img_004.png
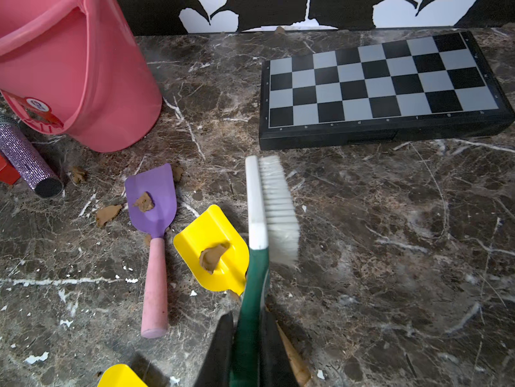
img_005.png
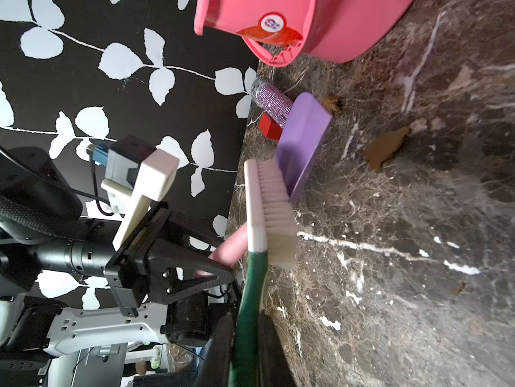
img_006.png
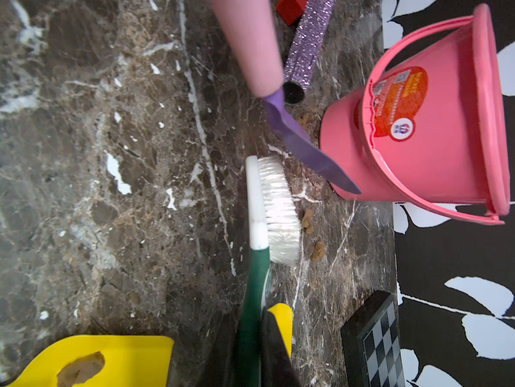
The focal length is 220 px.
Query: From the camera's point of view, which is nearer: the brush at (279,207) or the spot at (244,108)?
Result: The brush at (279,207), it seems.
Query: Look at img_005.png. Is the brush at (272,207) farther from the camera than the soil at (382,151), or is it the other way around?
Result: The soil is farther.
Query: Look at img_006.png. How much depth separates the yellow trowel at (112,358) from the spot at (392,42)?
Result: Looks like 17.5 inches.
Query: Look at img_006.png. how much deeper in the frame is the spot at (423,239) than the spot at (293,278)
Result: It's 9.4 inches deeper.
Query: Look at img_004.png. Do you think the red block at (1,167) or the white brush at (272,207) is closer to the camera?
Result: Should be the white brush.
